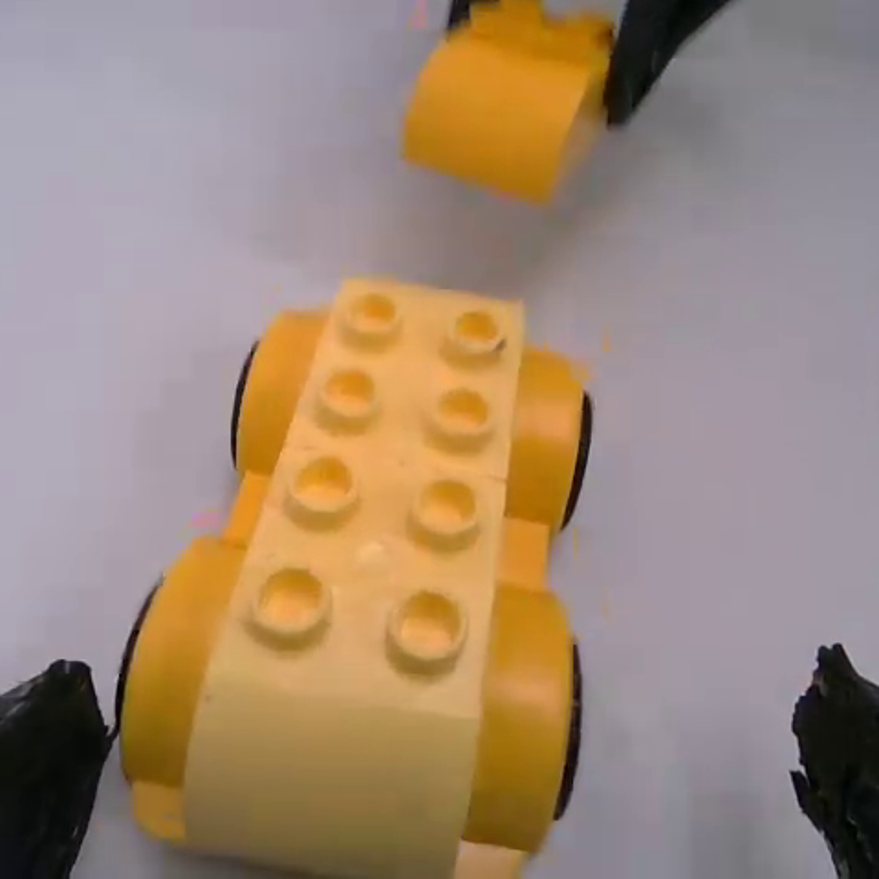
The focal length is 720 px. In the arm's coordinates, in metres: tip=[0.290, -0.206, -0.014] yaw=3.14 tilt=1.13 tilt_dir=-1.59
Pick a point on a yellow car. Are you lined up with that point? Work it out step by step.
Yellow car: at (374, 552)
Going straight down, the gripper lands at: (446, 705)
Error right in the image ≈ -0.010 m
Error up in the image ≈ 0.016 m
Image right, in the arm's axes = (cos(yaw), sin(yaw)) = (cos(3.14), sin(3.14)) = (-1.000, 0.002)
Image up, in the arm's axes = (-sin(yaw), cos(yaw)) = (-0.002, -1.000)
Move = error right × image right + error up × image up = -0.010 × (-1.000, 0.002) + 0.016 × (-0.002, -1.000) = (0.010, -0.016) m
Target = tip + move = (0.290, -0.206) + (0.010, -0.016) = (0.300, -0.222) m
Distance to move = √(0.010² + (-0.016)²) = 0.019 m
Lined up (within 0.02 m)? 0.019 < 0.02, so yes
